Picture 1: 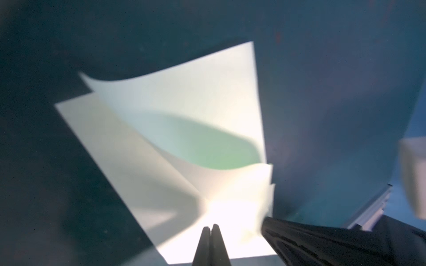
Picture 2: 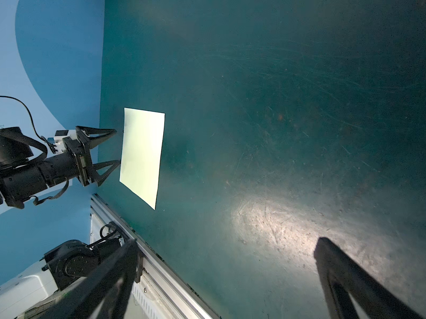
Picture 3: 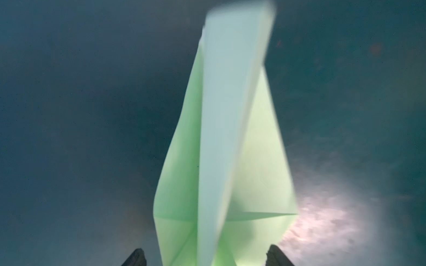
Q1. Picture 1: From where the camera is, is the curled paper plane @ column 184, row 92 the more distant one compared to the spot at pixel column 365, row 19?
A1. no

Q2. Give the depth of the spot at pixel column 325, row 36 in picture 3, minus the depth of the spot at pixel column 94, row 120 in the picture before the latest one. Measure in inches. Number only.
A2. -21.8

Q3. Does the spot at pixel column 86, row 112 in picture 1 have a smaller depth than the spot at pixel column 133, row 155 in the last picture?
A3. yes

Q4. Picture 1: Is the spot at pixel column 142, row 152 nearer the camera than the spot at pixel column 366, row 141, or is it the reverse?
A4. spot at pixel column 142, row 152

